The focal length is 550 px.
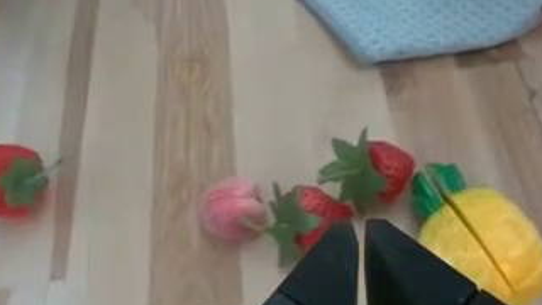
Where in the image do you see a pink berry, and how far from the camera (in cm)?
(229, 209), 26.1 cm

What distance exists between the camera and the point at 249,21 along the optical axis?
35.5 centimetres

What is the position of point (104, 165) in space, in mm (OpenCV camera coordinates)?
(-93, 7, 317)

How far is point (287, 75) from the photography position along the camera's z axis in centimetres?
32.7

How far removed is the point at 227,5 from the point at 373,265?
0.993ft

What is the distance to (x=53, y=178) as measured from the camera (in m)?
0.318

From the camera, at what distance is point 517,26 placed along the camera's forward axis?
0.987 ft

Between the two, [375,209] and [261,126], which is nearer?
[375,209]

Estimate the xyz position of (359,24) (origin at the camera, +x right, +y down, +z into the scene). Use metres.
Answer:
(0.053, -0.076, 0.323)

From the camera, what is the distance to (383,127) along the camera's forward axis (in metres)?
0.297

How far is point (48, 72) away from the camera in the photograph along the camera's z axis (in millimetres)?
362

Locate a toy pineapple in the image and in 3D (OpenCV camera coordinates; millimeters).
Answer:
(488, 241), at (86, 35, 211)

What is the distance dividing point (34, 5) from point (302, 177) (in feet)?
0.797

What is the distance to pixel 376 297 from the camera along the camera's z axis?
0.291 feet

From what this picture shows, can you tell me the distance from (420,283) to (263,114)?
0.245 m

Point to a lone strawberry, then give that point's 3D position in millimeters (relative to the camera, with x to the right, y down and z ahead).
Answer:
[5,178], at (-132, 13, 285)

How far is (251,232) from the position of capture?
0.886ft

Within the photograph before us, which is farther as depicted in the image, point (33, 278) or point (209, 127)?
point (209, 127)

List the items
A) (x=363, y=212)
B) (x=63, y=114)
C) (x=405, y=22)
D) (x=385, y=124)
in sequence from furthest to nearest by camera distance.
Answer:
(x=63, y=114)
(x=405, y=22)
(x=385, y=124)
(x=363, y=212)

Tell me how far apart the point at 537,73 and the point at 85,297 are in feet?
0.874
